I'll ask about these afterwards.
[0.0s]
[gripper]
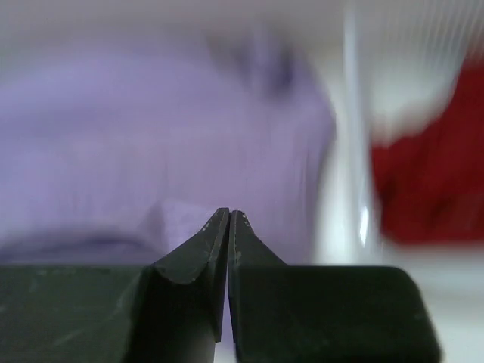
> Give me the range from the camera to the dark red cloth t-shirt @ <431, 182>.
0.347 m
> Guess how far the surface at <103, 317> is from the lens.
0.031 m
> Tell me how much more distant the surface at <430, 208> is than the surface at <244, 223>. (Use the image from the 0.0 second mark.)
0.213 m
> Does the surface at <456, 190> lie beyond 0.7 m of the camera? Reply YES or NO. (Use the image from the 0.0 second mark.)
NO
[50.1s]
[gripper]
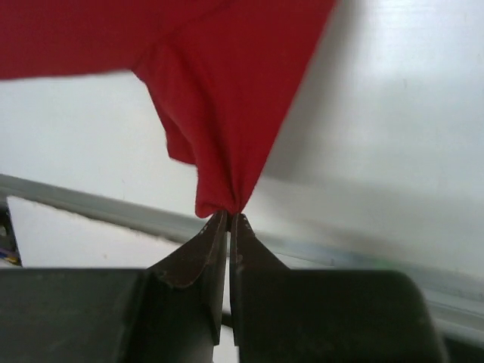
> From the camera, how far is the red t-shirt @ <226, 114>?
0.206 m
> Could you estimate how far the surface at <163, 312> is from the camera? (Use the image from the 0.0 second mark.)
0.047 m
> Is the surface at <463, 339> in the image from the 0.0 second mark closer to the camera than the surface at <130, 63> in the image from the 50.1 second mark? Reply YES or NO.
NO
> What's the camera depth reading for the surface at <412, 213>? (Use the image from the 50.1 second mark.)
0.218 m
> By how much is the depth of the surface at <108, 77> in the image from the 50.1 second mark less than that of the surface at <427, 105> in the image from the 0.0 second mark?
0.129 m
